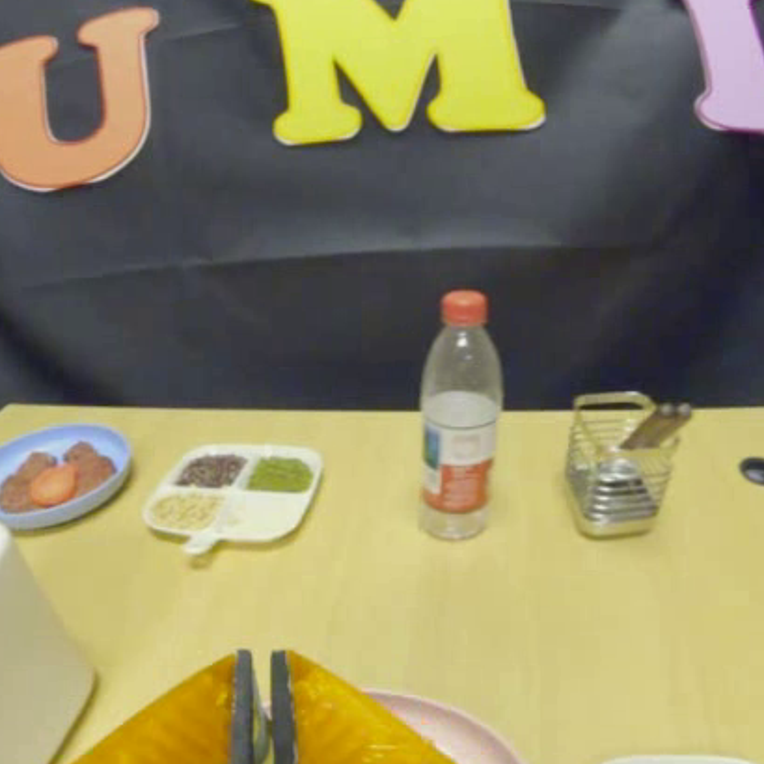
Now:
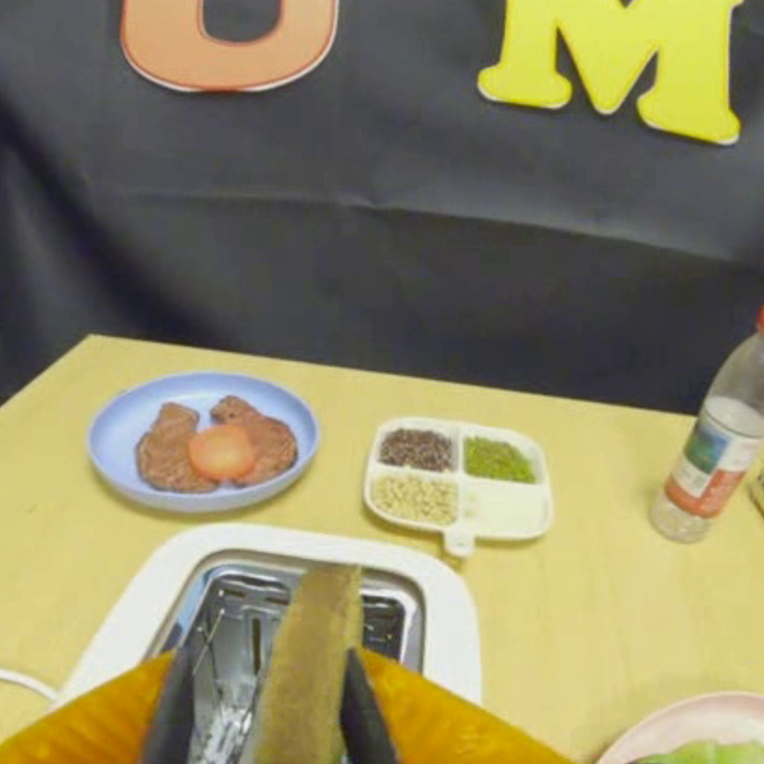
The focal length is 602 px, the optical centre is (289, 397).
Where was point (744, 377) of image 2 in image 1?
[444, 367]
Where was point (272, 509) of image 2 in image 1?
[77, 526]
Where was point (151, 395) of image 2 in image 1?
[22, 448]
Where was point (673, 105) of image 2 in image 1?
[465, 104]
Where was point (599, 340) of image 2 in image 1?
hidden
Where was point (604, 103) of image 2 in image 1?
[394, 121]
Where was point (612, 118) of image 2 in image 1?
[406, 133]
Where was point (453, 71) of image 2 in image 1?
[254, 125]
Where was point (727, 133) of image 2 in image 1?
[531, 116]
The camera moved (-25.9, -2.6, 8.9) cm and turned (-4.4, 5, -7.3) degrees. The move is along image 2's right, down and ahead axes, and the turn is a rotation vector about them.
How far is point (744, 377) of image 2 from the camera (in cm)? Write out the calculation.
Match in image 1: (444, 367)
Lens distortion: too large to triangulate
Depth ≈ 35.6 cm
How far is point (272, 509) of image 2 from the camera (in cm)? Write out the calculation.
Match in image 1: (77, 526)
Lens distortion: too large to triangulate
Depth ≈ 46.4 cm
